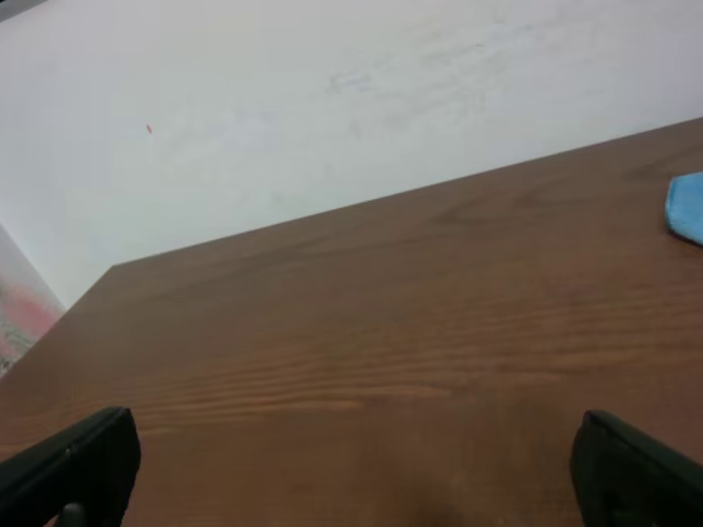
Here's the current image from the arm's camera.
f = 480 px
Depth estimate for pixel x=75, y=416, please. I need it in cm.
42.2 centimetres.

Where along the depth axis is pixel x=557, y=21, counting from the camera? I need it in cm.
50.7 centimetres.

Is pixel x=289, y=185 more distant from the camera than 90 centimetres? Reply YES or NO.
NO.

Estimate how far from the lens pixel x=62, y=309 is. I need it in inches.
32.1 inches.

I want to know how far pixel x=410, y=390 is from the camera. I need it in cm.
32.5 centimetres.

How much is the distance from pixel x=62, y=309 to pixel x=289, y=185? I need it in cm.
48.9 centimetres.

